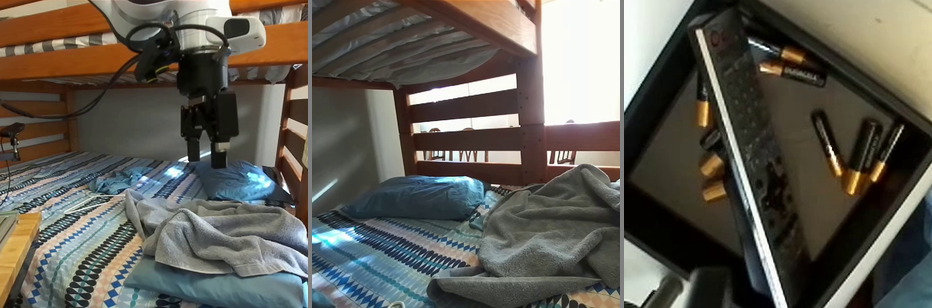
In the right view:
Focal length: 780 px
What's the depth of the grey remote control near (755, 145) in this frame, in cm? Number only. 47.0
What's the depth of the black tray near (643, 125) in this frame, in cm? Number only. 51.1
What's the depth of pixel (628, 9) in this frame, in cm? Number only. 52.8
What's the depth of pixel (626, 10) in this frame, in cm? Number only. 52.9
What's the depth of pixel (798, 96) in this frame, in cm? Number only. 51.5
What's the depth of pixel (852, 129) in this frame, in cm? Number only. 51.5
